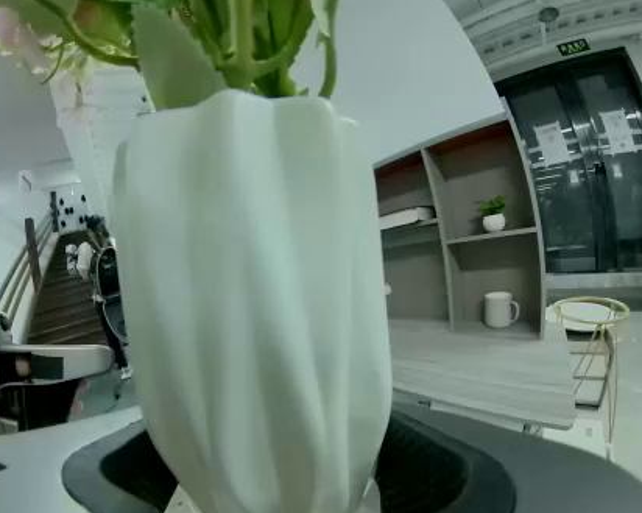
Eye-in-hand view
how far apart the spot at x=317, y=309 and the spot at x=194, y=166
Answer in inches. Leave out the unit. 1.9
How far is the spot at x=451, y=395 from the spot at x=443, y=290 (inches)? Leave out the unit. 19.2
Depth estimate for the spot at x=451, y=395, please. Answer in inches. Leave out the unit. 15.2
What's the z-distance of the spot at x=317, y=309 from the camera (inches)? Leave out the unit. 2.4
